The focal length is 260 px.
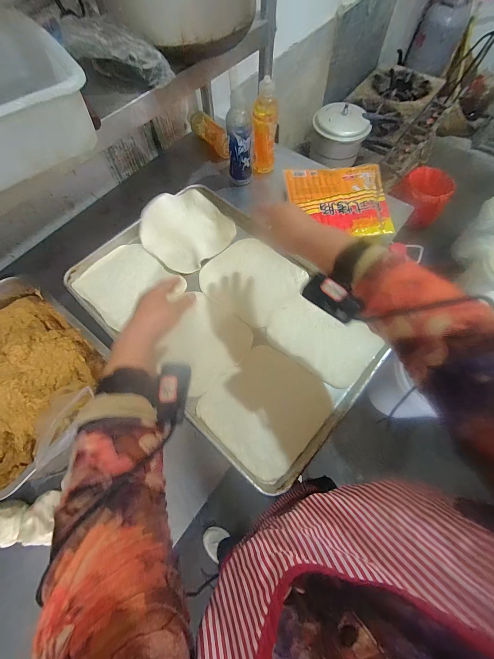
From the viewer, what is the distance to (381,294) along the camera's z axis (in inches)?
11.36

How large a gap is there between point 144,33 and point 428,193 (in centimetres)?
172.9

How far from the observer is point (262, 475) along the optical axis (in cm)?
42.1

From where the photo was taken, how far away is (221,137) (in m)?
0.827

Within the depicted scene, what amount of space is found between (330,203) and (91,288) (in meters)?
0.645

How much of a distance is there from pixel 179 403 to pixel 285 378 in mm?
236

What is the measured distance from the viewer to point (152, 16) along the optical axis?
0.464 meters

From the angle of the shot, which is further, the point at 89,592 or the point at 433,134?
the point at 433,134

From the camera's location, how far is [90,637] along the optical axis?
0.167 metres

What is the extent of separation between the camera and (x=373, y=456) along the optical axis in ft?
3.829

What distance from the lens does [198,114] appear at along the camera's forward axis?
856 mm

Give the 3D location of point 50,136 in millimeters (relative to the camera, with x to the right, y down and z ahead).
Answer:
(-291, -287, 389)

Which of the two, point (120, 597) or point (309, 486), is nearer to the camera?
point (120, 597)

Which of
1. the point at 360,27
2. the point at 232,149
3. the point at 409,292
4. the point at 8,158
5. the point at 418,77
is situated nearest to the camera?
the point at 409,292

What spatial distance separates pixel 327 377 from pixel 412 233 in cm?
178.1

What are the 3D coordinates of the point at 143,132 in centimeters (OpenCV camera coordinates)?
(-33.0, -62.5, 83.2)

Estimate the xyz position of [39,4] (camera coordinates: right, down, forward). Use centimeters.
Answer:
(-40.5, -63.4, 51.1)

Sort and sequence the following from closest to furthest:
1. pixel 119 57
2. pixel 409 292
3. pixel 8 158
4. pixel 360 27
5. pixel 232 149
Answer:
1. pixel 409 292
2. pixel 8 158
3. pixel 119 57
4. pixel 232 149
5. pixel 360 27

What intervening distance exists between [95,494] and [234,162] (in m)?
0.822

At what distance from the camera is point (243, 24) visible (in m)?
0.526

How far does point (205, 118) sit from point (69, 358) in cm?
84.6

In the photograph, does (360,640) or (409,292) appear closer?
(360,640)

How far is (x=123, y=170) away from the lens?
0.854 meters
